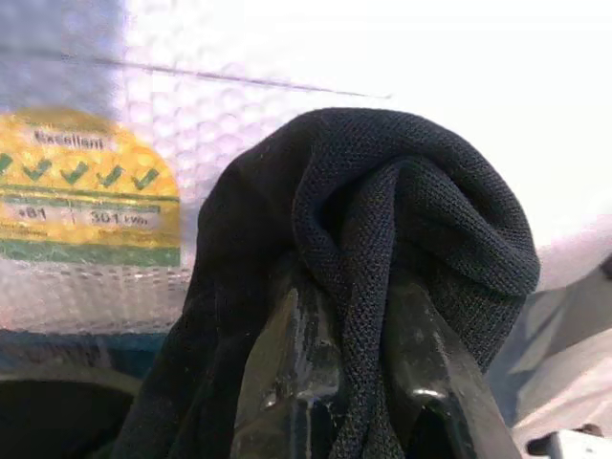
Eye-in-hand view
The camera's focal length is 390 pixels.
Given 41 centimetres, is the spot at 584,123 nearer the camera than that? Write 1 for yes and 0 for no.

1

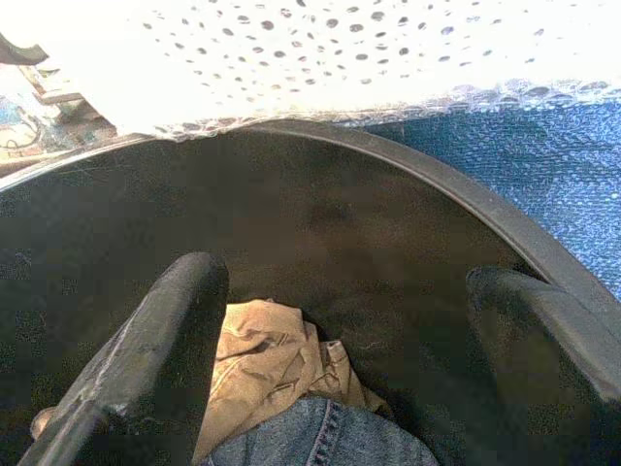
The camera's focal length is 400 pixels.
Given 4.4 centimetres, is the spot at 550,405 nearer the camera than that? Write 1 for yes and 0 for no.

0

